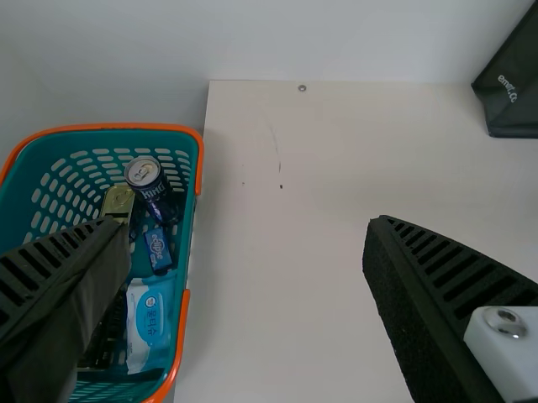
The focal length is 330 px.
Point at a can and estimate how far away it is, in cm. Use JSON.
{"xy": [146, 180], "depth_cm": 49.1}
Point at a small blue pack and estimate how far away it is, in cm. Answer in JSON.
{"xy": [150, 295], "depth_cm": 50.8}
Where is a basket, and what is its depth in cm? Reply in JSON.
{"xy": [56, 175], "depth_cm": 51.4}
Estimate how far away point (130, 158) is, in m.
0.549
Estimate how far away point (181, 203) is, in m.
0.613
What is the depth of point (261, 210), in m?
0.483
